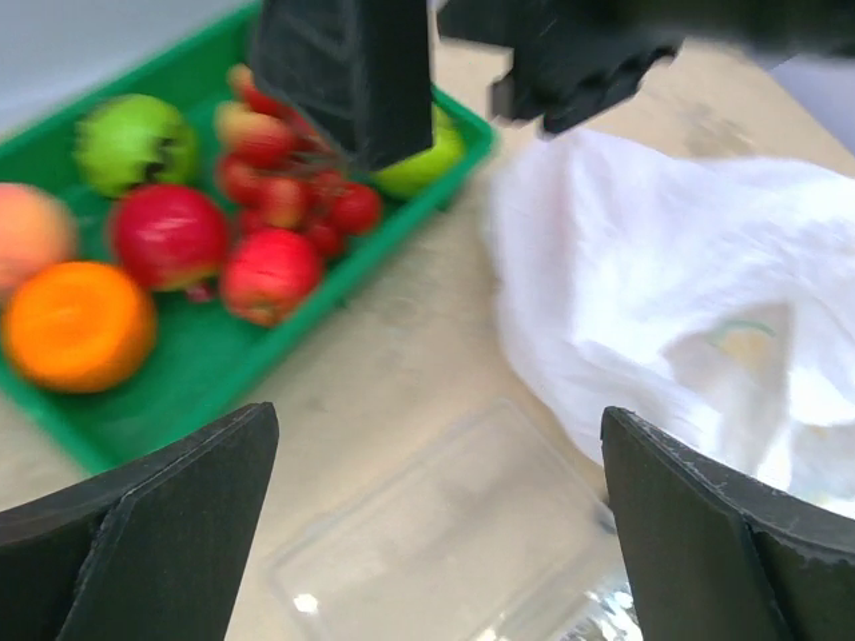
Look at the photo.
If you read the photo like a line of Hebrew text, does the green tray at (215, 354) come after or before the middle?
after
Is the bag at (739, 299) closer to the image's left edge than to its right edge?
no
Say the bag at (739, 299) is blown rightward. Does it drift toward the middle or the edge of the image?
the edge
